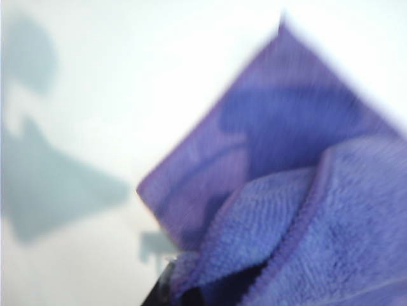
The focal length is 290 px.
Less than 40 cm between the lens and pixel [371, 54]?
yes

